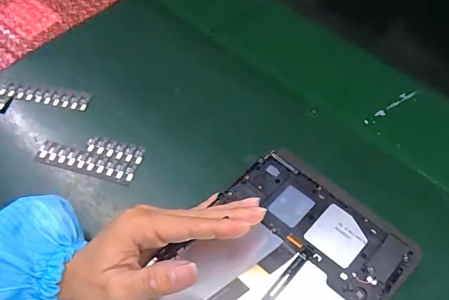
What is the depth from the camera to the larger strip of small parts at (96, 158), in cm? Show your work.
Opposite edges: (42, 143), (139, 167)
True span across the line of sight ~ 9.7 cm
Apparent span = sqrt((139 - 42)**2 + (167 - 143)**2) = 100 px
Focal length ~ 380 px
Depth = focal length * true span / apparent span = 380 * 9.7 / 100 = 36.9 cm
